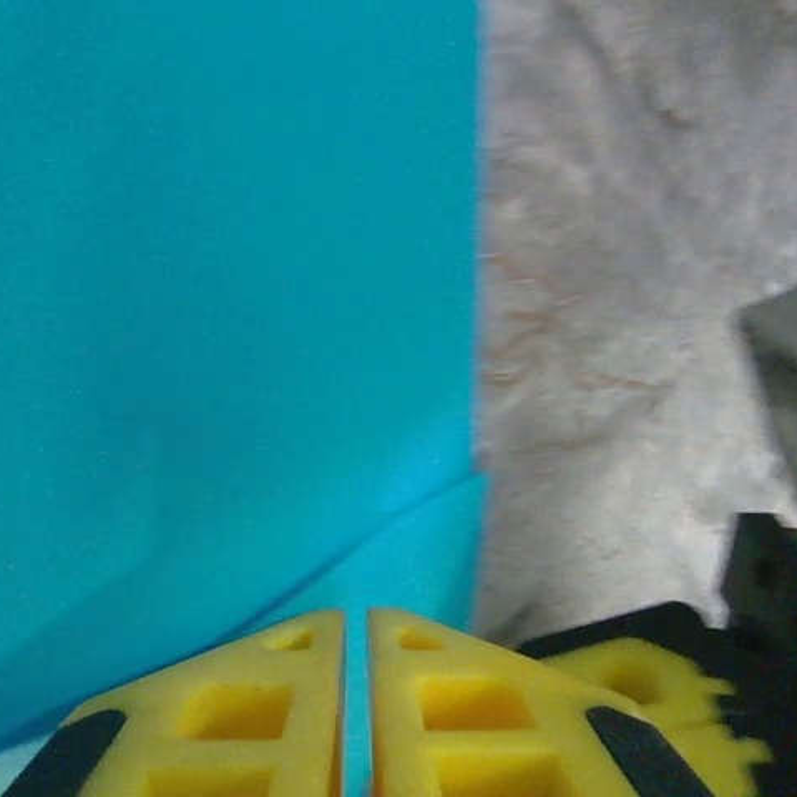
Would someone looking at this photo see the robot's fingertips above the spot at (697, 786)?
Yes.
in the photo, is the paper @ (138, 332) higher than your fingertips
Yes.
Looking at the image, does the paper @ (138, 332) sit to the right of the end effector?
No
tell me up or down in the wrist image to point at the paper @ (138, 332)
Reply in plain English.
Go up to aim at the paper @ (138, 332).
